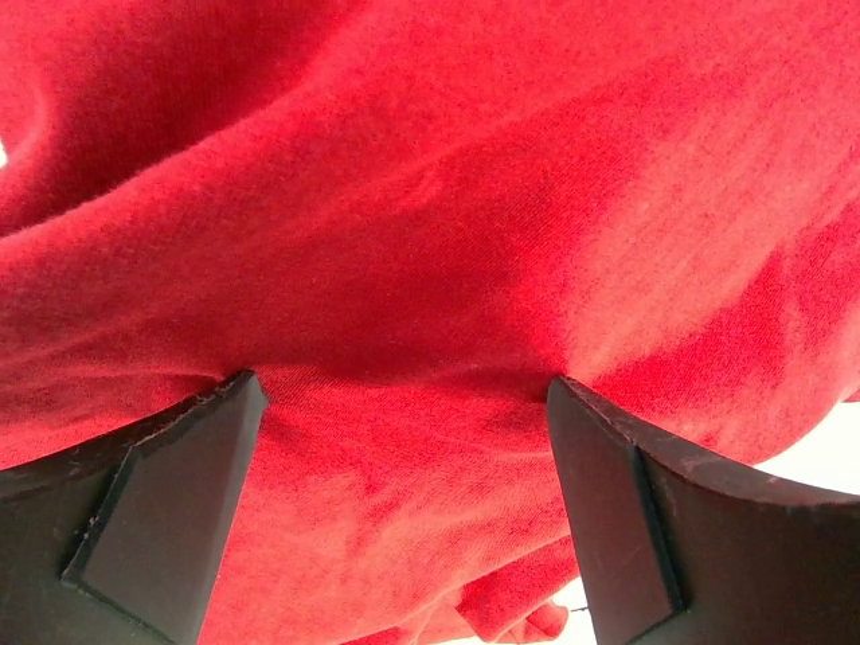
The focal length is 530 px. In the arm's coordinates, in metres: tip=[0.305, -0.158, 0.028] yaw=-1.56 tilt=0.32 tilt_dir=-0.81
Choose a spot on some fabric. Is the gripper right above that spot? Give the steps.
Fabric: pixel (407, 208)
Going straight down, the gripper lands at: (400, 386)
Offset right in the image ≈ 0.003 m
Offset up in the image ≈ 0.055 m
Image right, in the arm's axes = (cos(yaw), sin(yaw)) = (cos(-1.56), sin(-1.56)) = (0.011, -1.000)
Image up, in the arm's axes = (-sin(yaw), cos(yaw)) = (1.000, 0.011)
Move = offset right * image right + offset up * image up = 0.003 * (0.011, -1.000) + 0.055 * (1.000, 0.011) = (0.055, -0.002) m
New position = tip + move = (0.305, -0.158) + (0.055, -0.002) = (0.360, -0.160) m
Length of the move = sqrt(0.055^2 + (-0.002)^2) = 0.055 m
Lined up (within 0.02 m)? 0.055 >= 0.02, so no
